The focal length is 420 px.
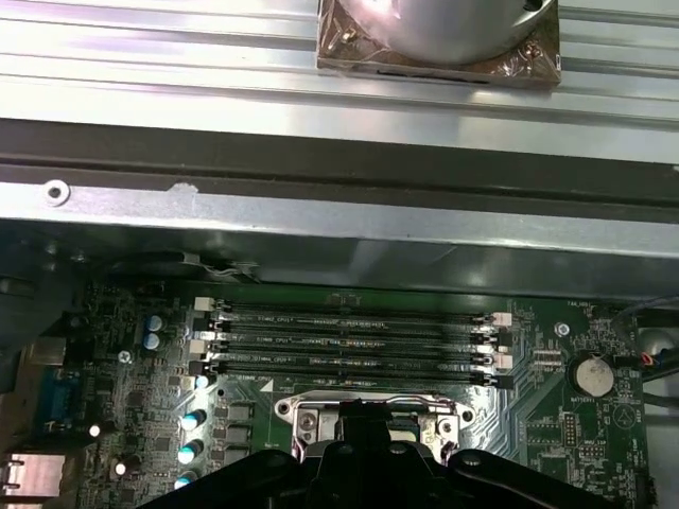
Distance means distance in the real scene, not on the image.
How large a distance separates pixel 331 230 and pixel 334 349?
152mm

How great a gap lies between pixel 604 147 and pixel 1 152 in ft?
1.028

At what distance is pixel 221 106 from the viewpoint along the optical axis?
268 mm

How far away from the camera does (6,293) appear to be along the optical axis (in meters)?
0.139

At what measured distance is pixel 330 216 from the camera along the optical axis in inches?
3.09

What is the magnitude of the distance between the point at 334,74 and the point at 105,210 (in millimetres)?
233

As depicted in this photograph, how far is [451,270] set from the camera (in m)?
0.174

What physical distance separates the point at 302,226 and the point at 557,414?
0.682ft

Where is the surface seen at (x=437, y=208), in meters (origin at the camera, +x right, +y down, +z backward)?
(0.019, -0.010, -0.079)

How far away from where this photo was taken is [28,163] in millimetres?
78

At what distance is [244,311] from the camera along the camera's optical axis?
22.1 cm

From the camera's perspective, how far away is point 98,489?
205 millimetres

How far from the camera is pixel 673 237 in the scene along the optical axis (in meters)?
0.081

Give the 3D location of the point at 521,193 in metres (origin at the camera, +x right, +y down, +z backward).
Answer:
(0.035, -0.013, -0.081)

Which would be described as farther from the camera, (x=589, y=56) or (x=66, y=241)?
(x=589, y=56)

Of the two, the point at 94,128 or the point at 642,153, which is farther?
the point at 642,153

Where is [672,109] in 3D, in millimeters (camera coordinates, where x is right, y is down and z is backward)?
(224, -101, -279)

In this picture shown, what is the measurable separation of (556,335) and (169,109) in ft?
0.872

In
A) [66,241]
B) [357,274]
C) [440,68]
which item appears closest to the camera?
[66,241]

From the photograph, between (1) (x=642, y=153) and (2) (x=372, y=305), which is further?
(1) (x=642, y=153)

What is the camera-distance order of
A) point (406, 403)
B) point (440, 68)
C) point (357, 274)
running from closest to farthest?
point (357, 274), point (406, 403), point (440, 68)

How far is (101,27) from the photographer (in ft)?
0.886
